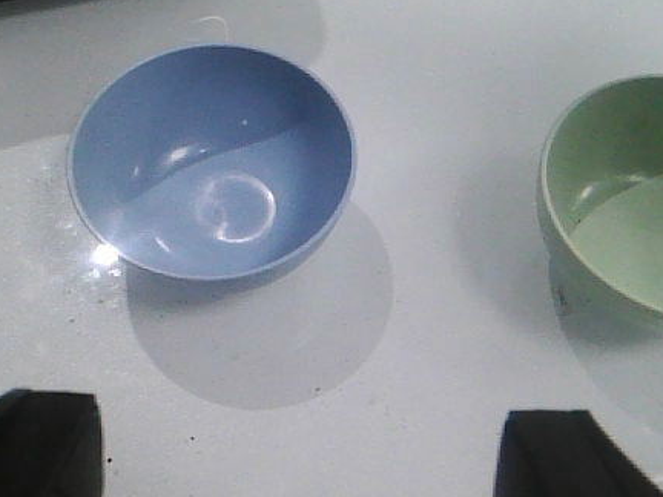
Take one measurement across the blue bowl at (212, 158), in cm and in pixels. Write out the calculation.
Physical span ≈ 13.3 cm
Edges: (69, 162), (353, 162)
Apparent span = 353 - 69 = 284 px
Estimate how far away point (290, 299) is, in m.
0.38
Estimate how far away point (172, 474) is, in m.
0.34
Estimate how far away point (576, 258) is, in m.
0.33
